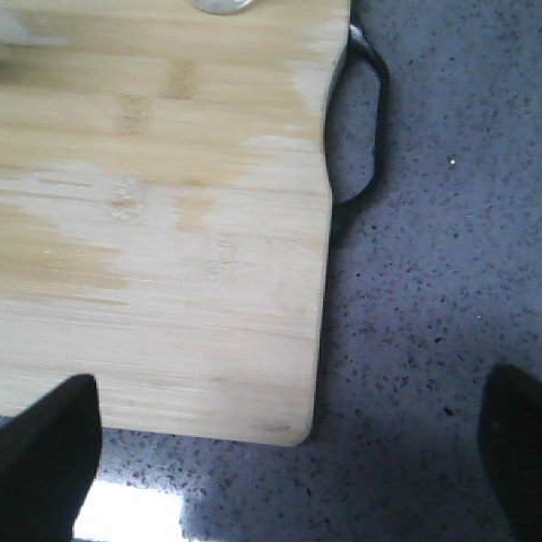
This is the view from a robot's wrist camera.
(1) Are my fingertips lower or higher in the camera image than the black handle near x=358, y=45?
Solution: Lower
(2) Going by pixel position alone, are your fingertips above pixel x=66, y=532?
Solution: Yes
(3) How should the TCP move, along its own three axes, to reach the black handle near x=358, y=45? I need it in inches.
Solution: 1.2 to the right, 2.9 up, 7.0 forward
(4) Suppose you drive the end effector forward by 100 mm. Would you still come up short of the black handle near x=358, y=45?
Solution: Yes
